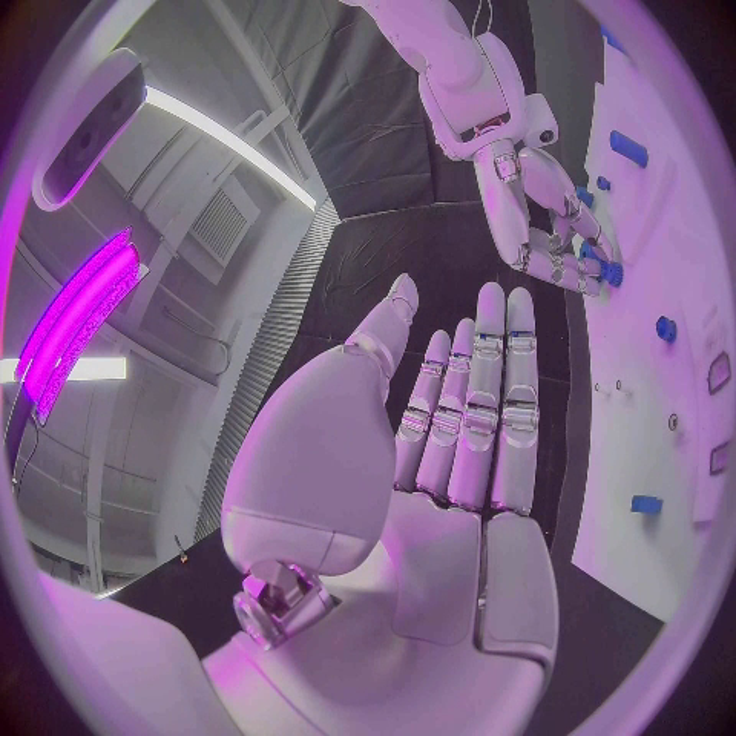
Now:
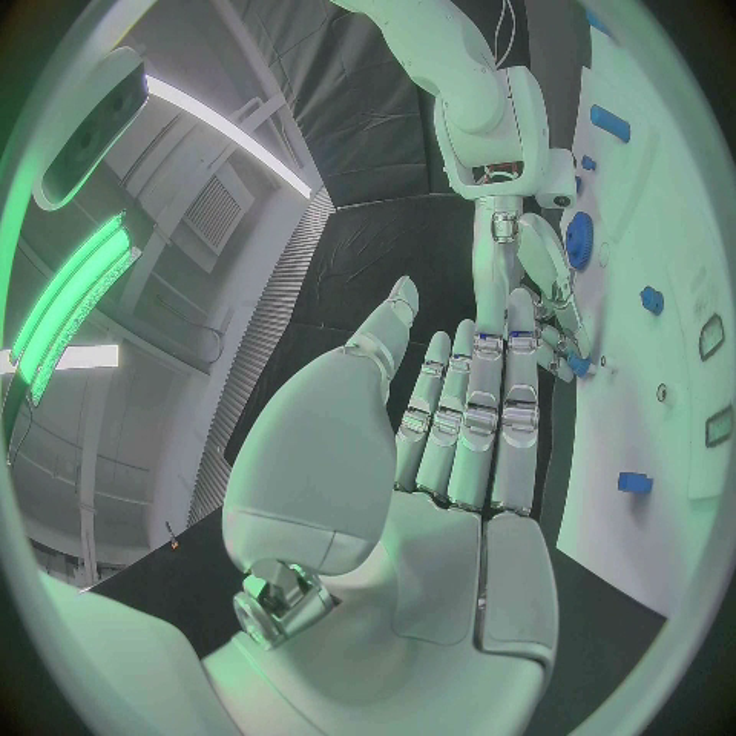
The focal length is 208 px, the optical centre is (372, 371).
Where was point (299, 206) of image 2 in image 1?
[305, 218]
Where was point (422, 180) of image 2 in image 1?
[427, 189]
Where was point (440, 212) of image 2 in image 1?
[446, 221]
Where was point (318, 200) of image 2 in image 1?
[323, 212]
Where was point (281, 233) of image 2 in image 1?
[287, 245]
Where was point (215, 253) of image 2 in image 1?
[221, 266]
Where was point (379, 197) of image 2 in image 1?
[384, 207]
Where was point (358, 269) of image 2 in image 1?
[365, 280]
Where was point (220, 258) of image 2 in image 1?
[226, 270]
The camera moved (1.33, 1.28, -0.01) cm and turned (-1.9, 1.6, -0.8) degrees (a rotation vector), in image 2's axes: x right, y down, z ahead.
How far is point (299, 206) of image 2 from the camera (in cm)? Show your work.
Match in image 1: (305, 218)
Lens distortion: too large to triangulate
Depth ≈ 174.2 cm
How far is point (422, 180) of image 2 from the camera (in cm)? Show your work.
Match in image 1: (427, 189)
Lens distortion: too large to triangulate
Depth ≈ 98.4 cm
